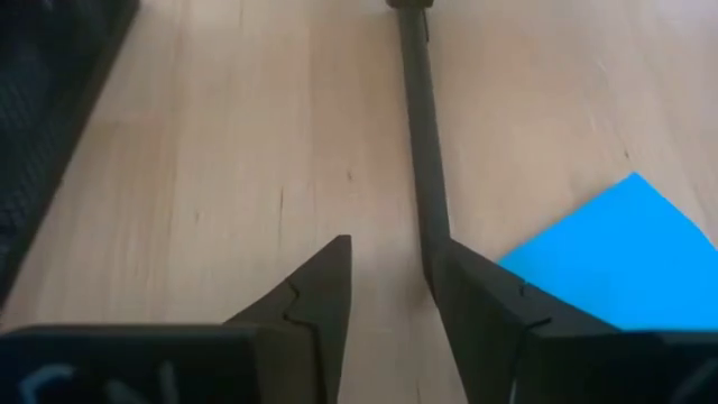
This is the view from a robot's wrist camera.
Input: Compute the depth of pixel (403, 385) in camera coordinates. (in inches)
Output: Around 4.3 in
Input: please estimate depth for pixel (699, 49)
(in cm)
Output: Around 16.2 cm
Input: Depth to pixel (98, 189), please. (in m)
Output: Around 0.122 m
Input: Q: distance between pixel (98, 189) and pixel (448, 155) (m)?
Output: Around 0.123 m
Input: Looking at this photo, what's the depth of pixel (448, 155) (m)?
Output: Around 0.135 m
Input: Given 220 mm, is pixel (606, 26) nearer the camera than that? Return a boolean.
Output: True
